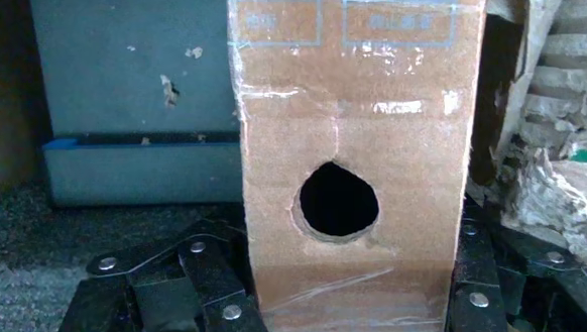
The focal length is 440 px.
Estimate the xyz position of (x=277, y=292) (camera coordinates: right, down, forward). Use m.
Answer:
(-0.004, 0.030, 0.106)

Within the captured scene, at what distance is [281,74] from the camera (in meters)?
0.087

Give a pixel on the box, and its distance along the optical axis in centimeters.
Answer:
(357, 103), 8.8 centimeters

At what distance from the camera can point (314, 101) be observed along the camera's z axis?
8.9 centimetres

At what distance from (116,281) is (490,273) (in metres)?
0.085

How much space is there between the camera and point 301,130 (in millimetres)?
91

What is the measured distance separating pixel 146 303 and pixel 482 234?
0.085 metres

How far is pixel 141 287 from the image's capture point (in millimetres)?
104

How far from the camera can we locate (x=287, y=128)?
0.091m

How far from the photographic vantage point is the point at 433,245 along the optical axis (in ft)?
0.323

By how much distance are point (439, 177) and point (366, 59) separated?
0.030 meters

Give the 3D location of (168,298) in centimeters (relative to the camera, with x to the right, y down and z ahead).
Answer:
(-2.9, 3.1, 10.7)

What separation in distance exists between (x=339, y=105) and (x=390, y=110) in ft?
0.035

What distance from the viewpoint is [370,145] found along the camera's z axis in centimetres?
9.1

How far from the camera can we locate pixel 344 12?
8.3 centimetres
